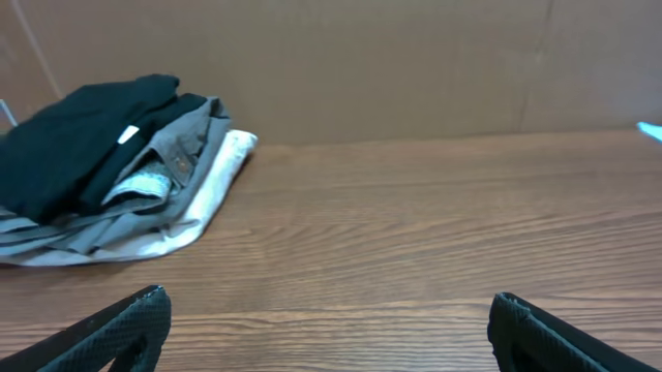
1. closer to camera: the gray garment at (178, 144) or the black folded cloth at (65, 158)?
black folded cloth
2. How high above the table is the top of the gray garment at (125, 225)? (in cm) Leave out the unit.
8.5
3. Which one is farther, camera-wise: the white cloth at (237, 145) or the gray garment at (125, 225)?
white cloth
